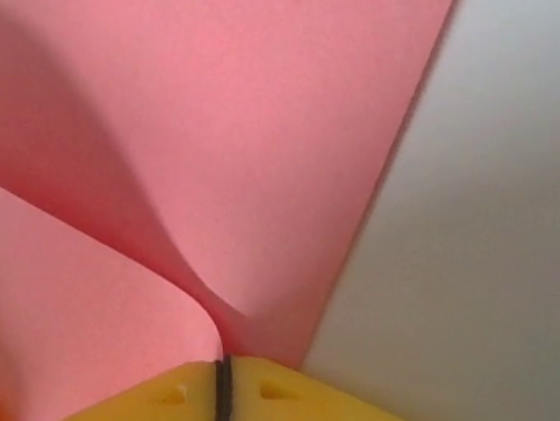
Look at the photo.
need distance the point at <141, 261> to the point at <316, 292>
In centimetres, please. 3.0
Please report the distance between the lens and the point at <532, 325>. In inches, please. 3.2
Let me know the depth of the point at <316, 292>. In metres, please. 0.093
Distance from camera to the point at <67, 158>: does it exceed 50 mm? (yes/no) yes
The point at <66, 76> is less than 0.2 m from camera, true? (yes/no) yes
